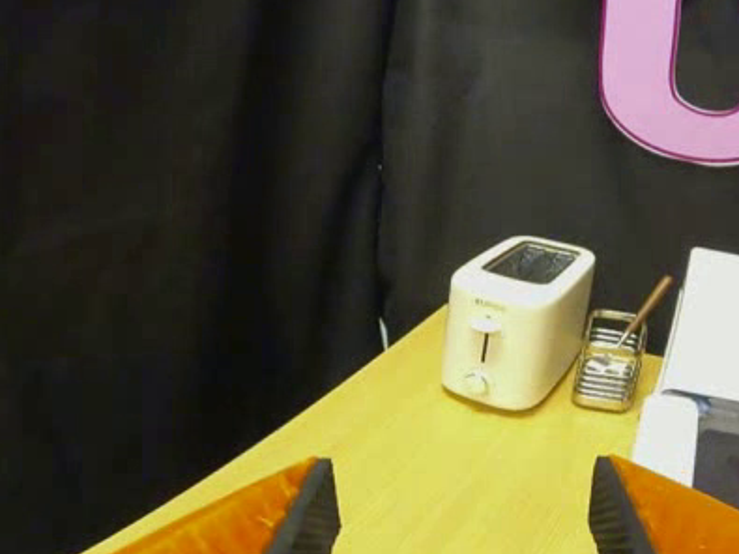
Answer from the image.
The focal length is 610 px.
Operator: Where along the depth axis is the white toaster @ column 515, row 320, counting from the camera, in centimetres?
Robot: About 57.3 cm
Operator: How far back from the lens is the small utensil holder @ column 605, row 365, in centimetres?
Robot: About 62.0 cm
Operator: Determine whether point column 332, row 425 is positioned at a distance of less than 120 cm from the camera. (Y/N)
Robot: Y
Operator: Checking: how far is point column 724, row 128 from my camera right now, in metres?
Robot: About 0.601 m
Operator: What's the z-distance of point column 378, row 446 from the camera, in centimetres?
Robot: About 57.1 cm
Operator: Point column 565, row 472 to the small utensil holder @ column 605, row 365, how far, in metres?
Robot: About 0.158 m
